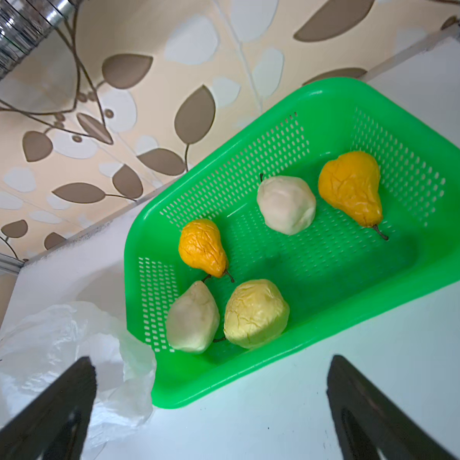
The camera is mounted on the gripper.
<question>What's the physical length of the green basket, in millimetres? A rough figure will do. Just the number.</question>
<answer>380</answer>
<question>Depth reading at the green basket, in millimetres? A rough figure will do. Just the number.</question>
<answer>303</answer>
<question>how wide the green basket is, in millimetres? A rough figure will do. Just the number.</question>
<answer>257</answer>
